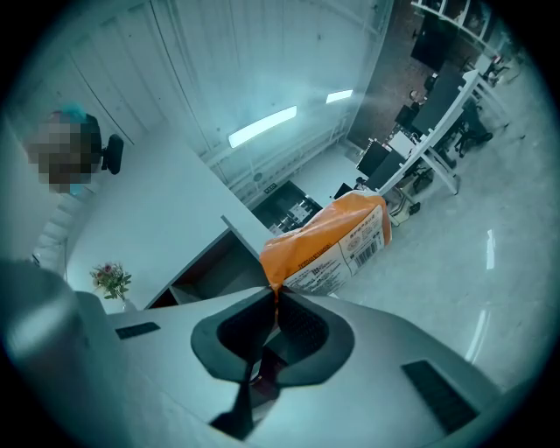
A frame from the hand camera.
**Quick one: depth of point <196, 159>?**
25.7 in or so.

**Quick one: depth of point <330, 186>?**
146.7 in or so.

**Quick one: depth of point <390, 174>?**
63.5 in or so.

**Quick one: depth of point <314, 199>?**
143.9 in or so.

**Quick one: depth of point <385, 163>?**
61.6 in or so.

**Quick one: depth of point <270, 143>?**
98.9 in or so.

